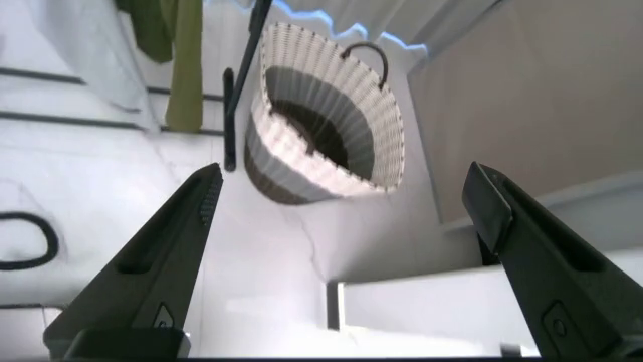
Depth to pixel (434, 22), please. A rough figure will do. About 1591 millimeters.
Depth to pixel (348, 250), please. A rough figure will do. About 1242 millimeters.
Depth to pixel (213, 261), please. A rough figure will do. About 1044 millimeters.
